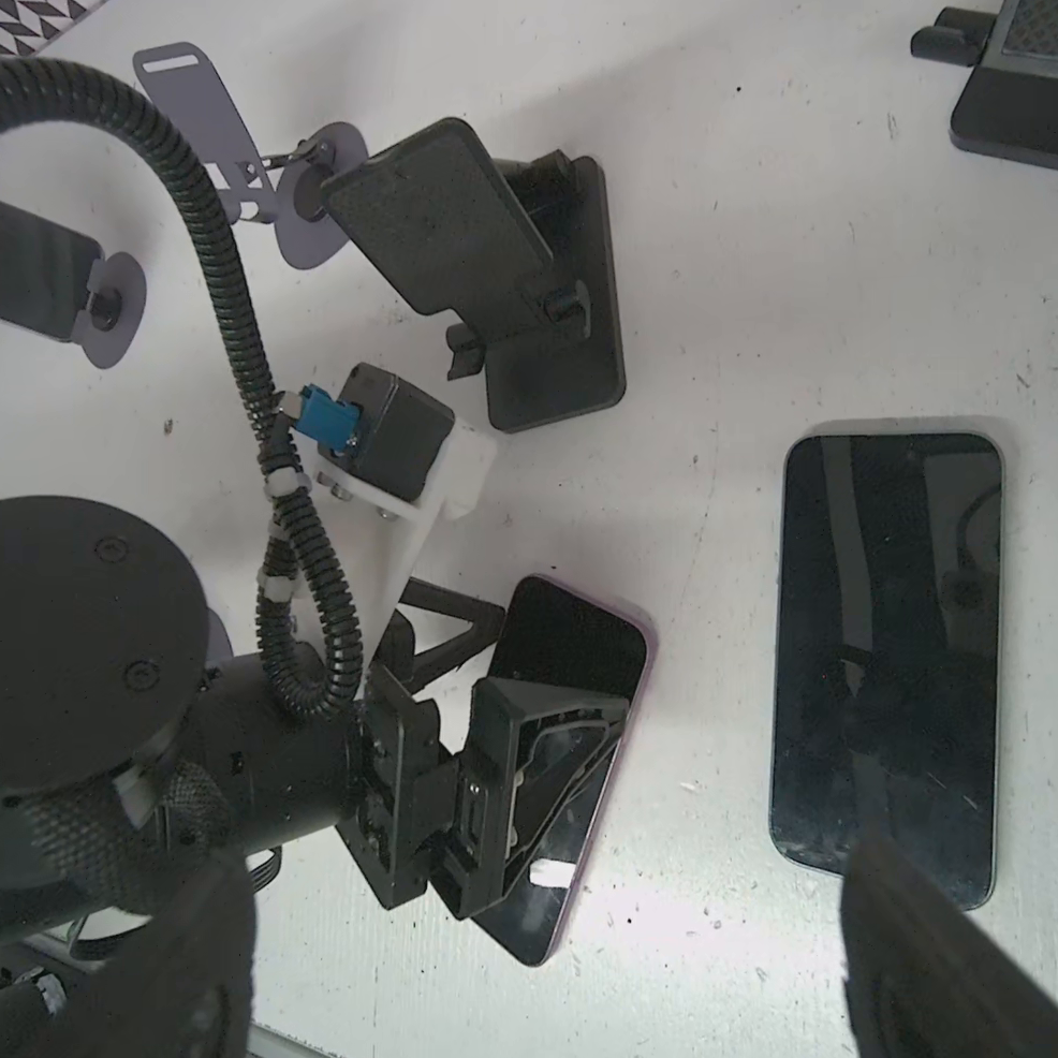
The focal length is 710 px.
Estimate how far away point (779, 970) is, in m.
0.26
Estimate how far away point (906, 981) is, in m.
0.08
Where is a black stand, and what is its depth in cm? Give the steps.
Pixel: (483, 234)
Edges: (420, 131), (617, 402)
Span in pixels = sqrt((617 - 420)^2 + (402 - 131)^2) = 335 px
True span: about 13.2 cm
Depth = focal length * true span / span in pixels = 710 * 13.2 / 335 = 28.0 cm
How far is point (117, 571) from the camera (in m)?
0.14
